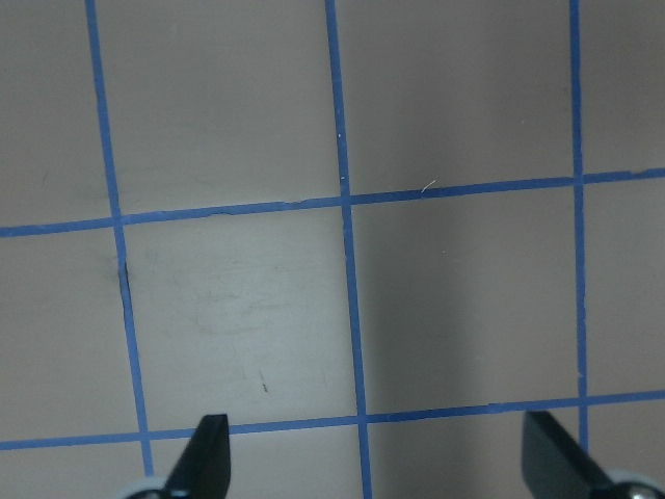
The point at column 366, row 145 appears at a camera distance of 49.4 cm.
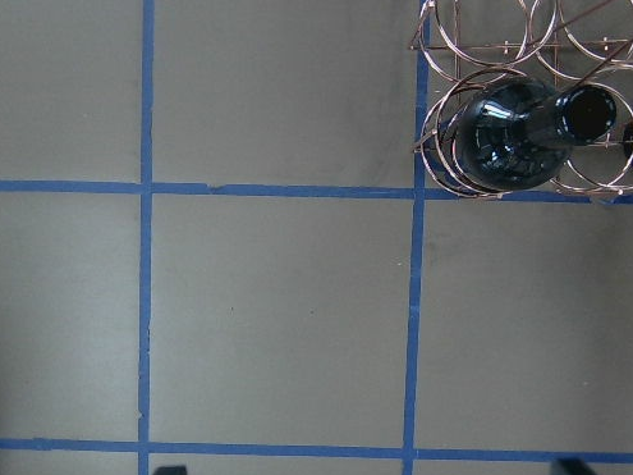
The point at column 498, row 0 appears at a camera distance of 52.0 cm.
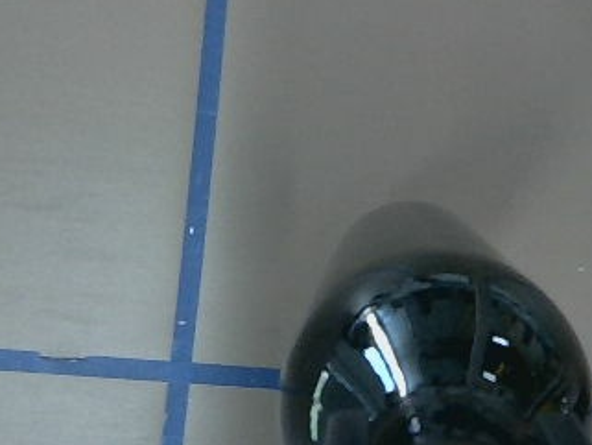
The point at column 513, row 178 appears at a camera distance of 40.2 cm.
